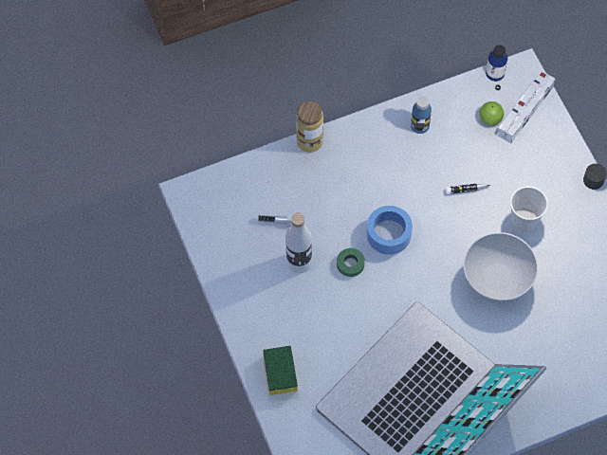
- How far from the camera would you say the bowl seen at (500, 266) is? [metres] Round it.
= 3.7
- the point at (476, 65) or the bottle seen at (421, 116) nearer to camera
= bottle seen at (421, 116)
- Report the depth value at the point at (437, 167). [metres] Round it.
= 3.8
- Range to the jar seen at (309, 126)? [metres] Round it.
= 3.7
